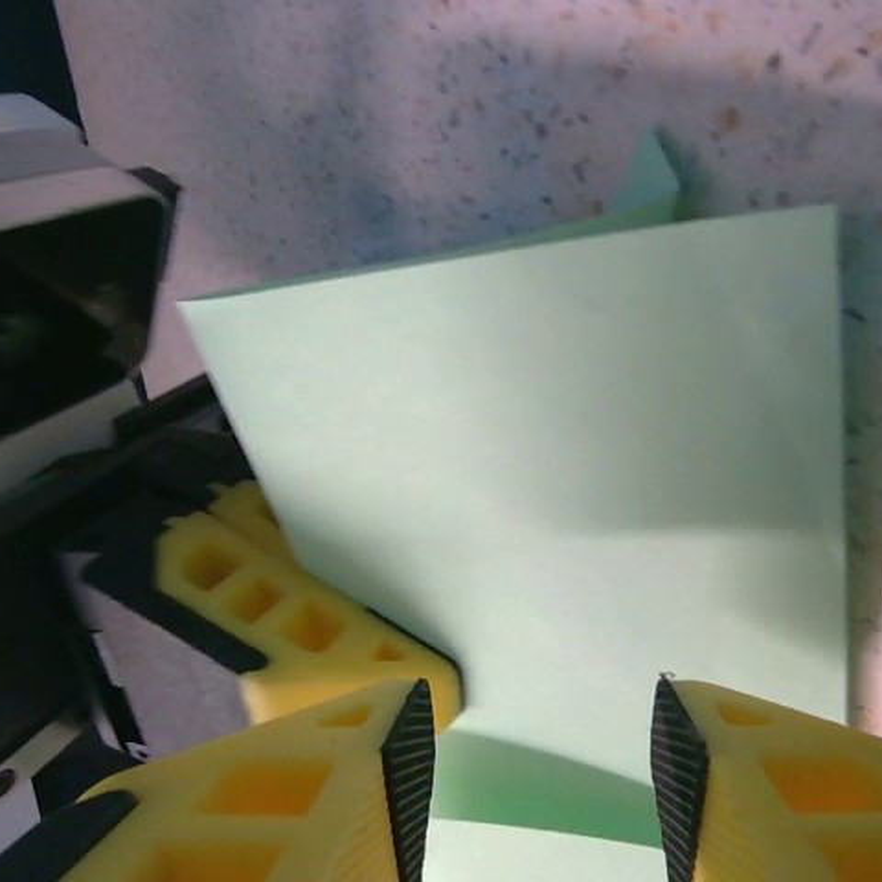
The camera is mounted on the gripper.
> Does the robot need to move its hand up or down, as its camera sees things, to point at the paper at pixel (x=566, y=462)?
Up, toward the paper at pixel (x=566, y=462).
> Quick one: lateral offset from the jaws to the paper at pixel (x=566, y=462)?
0.4 cm to the right to line up with the paper at pixel (x=566, y=462).
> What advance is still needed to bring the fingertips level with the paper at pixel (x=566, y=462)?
Approx. 2.7 cm.
